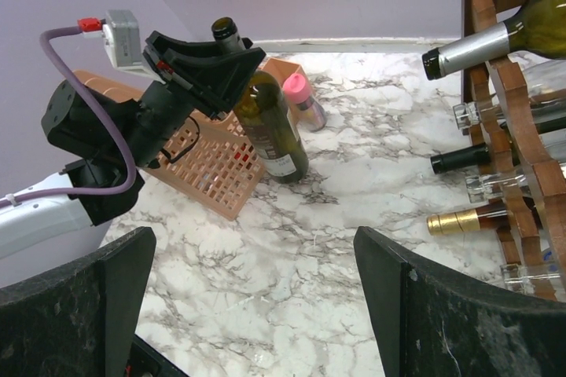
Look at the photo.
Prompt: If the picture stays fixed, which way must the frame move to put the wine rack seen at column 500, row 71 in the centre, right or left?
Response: right

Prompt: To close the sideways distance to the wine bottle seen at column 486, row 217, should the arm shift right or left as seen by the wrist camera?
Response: right

